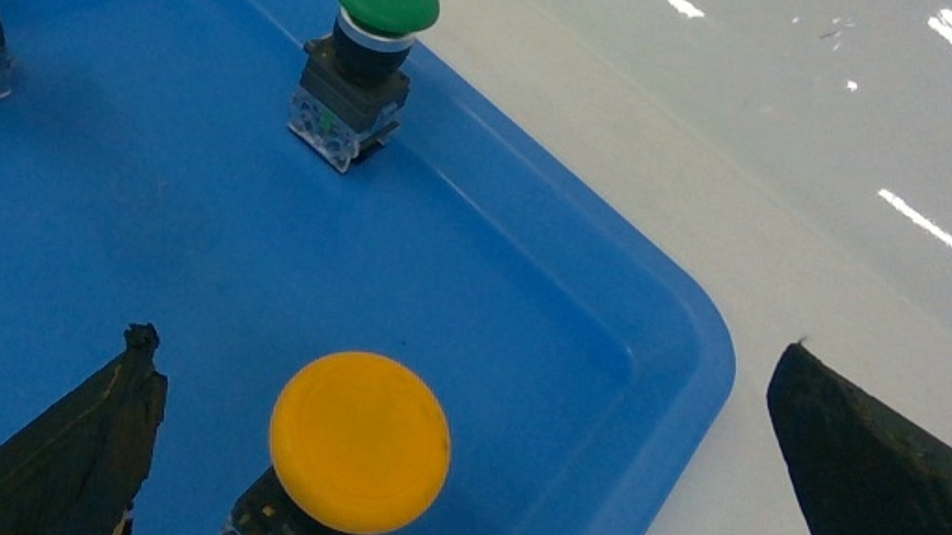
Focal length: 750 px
Prompt: open gripper how much for the yellow button at (360, 431)? (in millimeters) Return JSON.
Response: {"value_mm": 37}

Prompt: Work out how far the yellow button at (360, 431) is from the camera's viewpoint. (in millimeters) Return JSON.
Response: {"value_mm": 151}

